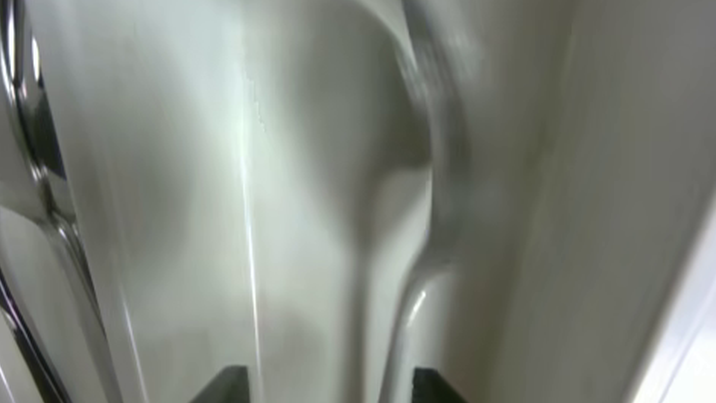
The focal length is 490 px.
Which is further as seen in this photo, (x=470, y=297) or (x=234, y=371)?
(x=470, y=297)

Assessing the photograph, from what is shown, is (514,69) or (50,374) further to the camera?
(50,374)

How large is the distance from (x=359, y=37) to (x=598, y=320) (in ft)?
0.310

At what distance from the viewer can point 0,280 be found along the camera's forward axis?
0.154 meters

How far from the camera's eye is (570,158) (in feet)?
0.390

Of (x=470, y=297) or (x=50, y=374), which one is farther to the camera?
(x=50, y=374)

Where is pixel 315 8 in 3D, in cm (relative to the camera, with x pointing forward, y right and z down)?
(11.1, -1.0, -4.4)

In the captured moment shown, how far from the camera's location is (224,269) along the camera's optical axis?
0.142 metres

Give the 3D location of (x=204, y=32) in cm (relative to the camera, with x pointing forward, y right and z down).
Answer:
(11.4, -3.6, -4.0)

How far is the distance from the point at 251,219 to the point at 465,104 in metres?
0.065

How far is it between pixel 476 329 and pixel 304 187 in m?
0.067

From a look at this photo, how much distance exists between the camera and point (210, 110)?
0.400 ft

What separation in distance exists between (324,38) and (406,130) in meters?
0.029

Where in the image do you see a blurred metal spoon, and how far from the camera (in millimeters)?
(450,198), 130 millimeters

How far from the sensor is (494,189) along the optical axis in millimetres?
128

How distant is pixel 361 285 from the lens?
14.7cm

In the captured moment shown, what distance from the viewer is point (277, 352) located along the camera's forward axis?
6.32 inches

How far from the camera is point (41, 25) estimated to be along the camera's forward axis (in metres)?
0.078
